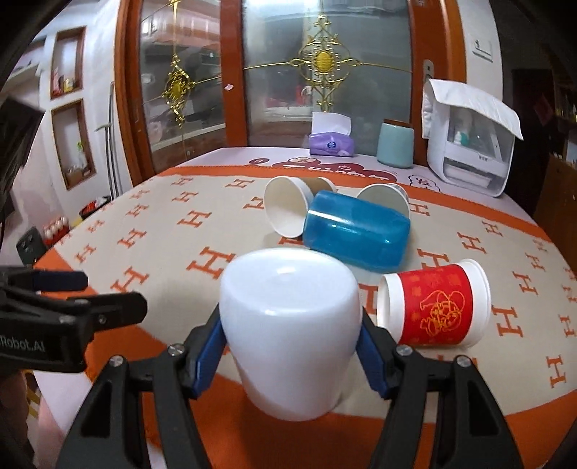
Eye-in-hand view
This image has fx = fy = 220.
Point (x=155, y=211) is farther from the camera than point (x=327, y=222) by 143 mm.
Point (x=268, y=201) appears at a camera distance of 271 mm.
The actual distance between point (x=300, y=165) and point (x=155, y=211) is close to 355 mm.
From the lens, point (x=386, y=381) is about 63 mm away.
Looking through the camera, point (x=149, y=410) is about 102 mm away.
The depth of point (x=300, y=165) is 527 mm.
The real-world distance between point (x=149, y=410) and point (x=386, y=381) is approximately 156 mm.
